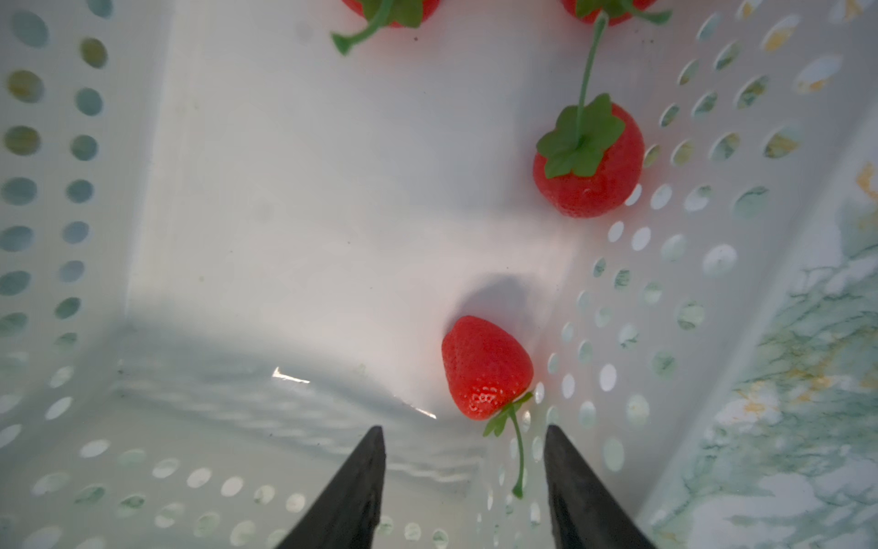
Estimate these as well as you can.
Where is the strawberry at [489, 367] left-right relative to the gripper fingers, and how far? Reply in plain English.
Measured left/right from the fingertips, the strawberry at [489, 367] sits 1.3 centimetres right.
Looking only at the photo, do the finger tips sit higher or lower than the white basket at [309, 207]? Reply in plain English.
The finger tips are lower in the photo.
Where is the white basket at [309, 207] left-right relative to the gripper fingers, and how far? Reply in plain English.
Measured left/right from the fingertips, the white basket at [309, 207] sits 6.5 centimetres left.
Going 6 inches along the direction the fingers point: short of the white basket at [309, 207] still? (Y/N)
N
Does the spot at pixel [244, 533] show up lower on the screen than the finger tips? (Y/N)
Y.
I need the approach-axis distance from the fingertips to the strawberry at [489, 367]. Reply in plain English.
Measured along the approach axis, the fingertips are short of the strawberry at [489, 367] by 3.3 centimetres.
